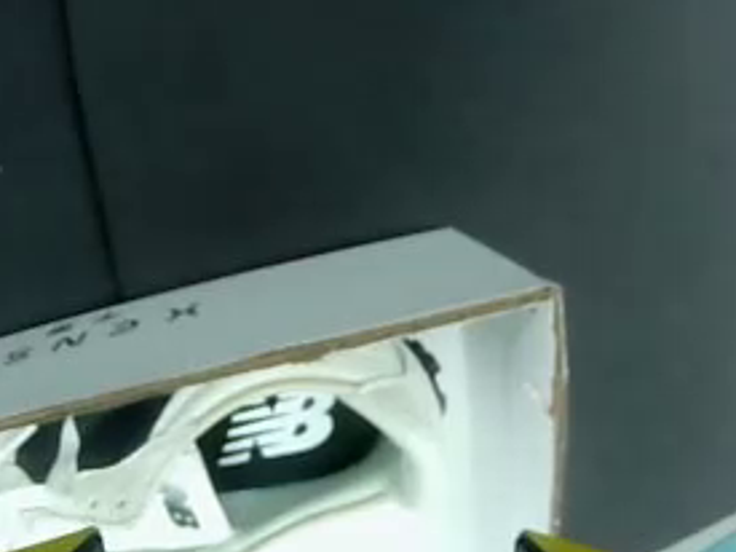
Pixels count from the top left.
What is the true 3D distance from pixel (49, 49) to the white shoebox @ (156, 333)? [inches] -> 5.8 inches
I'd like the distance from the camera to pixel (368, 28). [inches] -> 10.0 inches
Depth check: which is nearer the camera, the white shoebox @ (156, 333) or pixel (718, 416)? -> the white shoebox @ (156, 333)
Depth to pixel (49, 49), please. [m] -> 0.221 metres
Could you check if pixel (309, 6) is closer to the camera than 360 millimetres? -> yes
